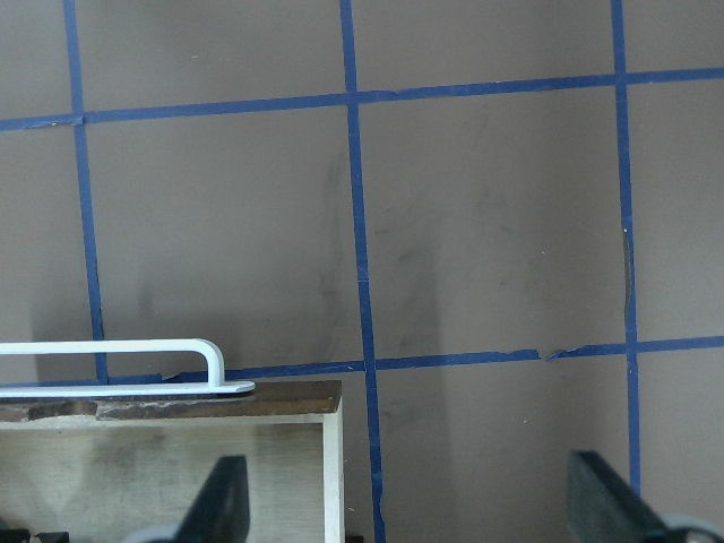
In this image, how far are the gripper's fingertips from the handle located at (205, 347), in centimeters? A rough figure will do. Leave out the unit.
21
